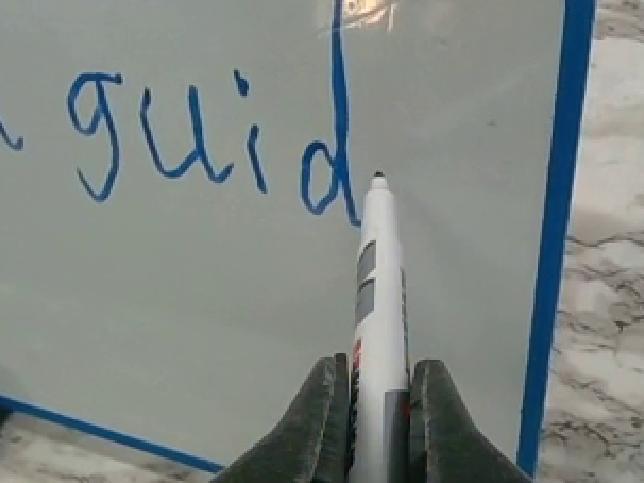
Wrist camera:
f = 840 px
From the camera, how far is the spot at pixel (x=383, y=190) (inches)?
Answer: approx. 7.6 inches
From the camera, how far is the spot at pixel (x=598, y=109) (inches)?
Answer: approx. 15.7 inches
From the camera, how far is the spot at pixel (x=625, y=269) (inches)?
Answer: approx. 13.6 inches
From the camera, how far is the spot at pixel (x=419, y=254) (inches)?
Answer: approx. 8.6 inches
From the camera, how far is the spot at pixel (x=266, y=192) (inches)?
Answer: approx. 9.1 inches
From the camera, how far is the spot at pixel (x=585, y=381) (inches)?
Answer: approx. 12.7 inches
